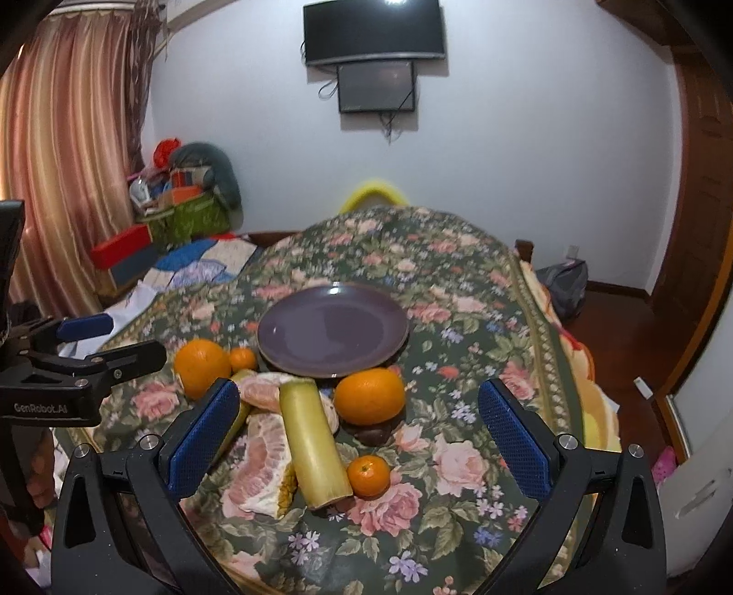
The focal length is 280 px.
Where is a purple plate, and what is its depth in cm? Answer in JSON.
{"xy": [339, 329], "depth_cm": 36.6}
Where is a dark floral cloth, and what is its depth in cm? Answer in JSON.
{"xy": [454, 511], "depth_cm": 16.7}
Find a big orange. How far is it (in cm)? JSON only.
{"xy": [199, 362], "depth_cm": 24.8}
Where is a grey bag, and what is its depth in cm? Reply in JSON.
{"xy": [566, 279], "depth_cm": 116.8}
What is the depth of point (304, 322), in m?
0.377
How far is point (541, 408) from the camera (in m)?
0.250
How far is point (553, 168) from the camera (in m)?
1.152
